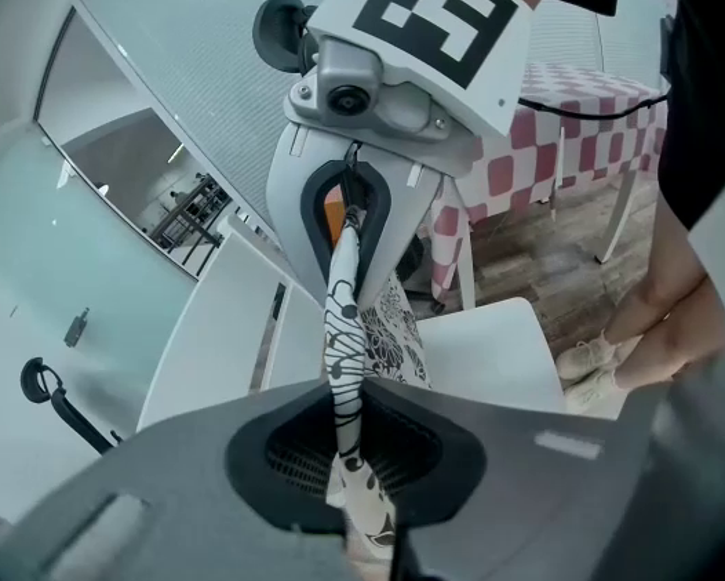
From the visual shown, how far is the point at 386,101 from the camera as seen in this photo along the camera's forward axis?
0.074m

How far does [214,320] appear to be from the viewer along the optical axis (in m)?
0.190

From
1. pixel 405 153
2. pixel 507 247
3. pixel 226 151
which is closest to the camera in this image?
pixel 405 153

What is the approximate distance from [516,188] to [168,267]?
2.014m

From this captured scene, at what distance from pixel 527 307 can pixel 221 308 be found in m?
0.567

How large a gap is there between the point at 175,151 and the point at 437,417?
601.1cm

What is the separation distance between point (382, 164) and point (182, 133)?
1171 millimetres

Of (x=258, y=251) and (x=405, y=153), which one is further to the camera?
(x=258, y=251)

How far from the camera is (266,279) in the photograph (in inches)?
10.91

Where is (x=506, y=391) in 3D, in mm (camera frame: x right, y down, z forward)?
(278, 194, 342)

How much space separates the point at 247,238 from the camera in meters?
0.259

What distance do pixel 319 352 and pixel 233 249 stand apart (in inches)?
8.38

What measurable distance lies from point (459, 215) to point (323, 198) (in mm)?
408

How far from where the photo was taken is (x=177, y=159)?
310.8 cm

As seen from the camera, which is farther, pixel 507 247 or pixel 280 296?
pixel 507 247

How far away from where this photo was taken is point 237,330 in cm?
21.4

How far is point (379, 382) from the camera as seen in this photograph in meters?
0.104

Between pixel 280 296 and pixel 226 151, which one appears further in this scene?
pixel 226 151

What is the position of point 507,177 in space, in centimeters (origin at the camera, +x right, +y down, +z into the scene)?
(31.0, -23.1, 35.7)

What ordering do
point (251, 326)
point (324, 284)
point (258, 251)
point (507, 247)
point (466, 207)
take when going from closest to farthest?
point (324, 284), point (251, 326), point (258, 251), point (466, 207), point (507, 247)

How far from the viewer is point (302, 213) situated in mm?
102

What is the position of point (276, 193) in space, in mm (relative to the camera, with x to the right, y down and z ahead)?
(-45, -51, 96)

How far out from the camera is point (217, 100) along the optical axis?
21.37 inches
